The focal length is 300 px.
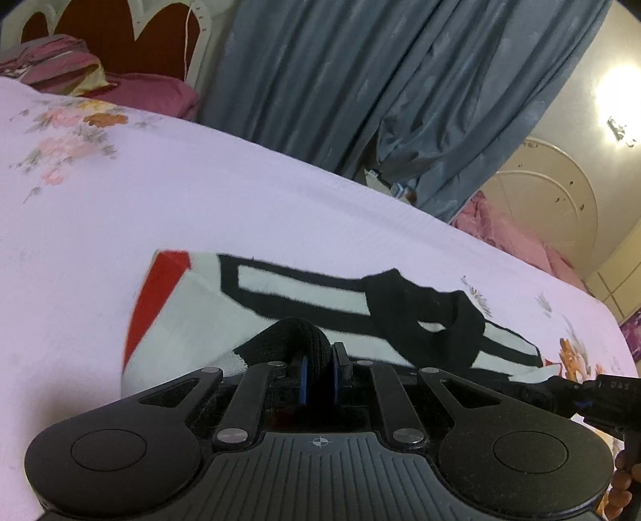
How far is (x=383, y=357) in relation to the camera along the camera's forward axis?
0.221 metres

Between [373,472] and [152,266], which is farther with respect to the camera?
[152,266]

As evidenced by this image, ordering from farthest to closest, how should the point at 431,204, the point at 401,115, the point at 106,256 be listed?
the point at 431,204, the point at 401,115, the point at 106,256

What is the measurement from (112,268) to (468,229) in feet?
4.968

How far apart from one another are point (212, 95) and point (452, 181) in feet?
3.969

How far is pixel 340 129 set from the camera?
1270mm

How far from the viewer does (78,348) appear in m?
0.128

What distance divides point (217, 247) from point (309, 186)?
0.518 ft

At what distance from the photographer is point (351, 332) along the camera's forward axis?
22.4 centimetres

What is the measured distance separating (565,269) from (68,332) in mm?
2454

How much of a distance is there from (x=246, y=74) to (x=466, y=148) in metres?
1.067

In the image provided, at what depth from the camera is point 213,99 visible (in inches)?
44.90

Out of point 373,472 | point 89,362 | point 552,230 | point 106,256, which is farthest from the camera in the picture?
point 552,230

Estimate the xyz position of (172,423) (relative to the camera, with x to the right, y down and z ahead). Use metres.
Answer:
(-0.037, 0.036, 0.061)

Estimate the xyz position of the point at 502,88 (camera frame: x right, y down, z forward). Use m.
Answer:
(0.809, -0.844, 0.957)

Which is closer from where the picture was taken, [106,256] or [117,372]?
[117,372]

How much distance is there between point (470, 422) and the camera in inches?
2.41

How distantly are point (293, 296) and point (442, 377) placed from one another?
14.8 cm

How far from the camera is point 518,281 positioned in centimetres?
43.4

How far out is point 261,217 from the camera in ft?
0.882

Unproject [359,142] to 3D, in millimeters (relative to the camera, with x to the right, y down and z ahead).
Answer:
(176, -635, 1309)

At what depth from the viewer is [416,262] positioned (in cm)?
32.7

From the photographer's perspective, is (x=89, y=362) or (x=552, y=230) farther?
(x=552, y=230)
